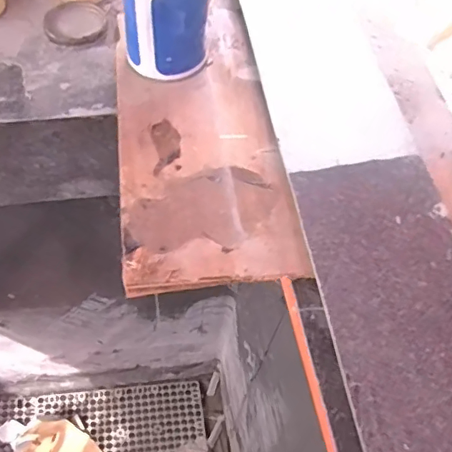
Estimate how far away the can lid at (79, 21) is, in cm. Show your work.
Opposite edges: (42, 23), (108, 23)
True size: about 9.0 cm
Apparent size = 108 - 42 = 66 px
Focal length: about 510 px
Distance from the camera = focal length * true size / apparent size = 510 * 9.0 / 66 = 69.5 cm
